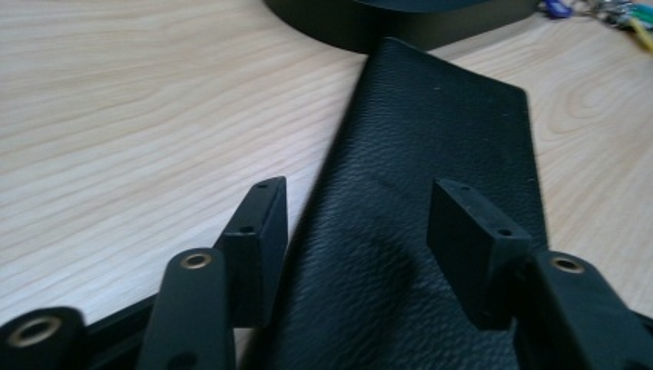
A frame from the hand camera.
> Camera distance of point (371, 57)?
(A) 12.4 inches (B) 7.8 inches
B
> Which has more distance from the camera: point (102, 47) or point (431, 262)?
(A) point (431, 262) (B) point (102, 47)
B
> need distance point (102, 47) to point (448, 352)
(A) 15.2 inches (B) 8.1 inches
B
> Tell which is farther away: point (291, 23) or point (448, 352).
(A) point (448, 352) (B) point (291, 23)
B
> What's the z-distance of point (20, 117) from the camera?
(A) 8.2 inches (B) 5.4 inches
B
